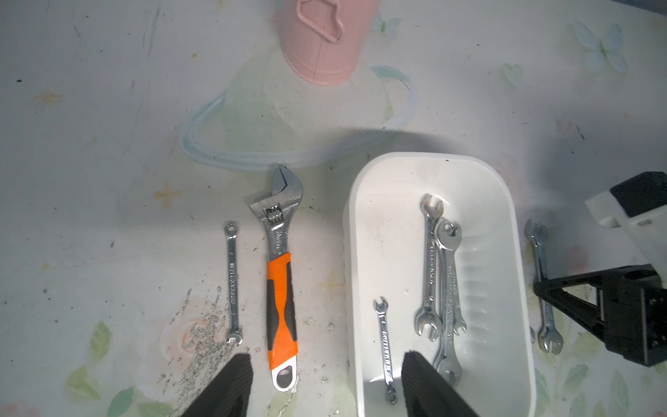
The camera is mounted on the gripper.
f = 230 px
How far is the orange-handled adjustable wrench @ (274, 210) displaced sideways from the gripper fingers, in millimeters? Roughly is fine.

53 to the left

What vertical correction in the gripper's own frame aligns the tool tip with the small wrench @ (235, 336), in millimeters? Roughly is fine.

107 down

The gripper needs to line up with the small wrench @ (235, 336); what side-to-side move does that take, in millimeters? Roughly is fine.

88 to the left

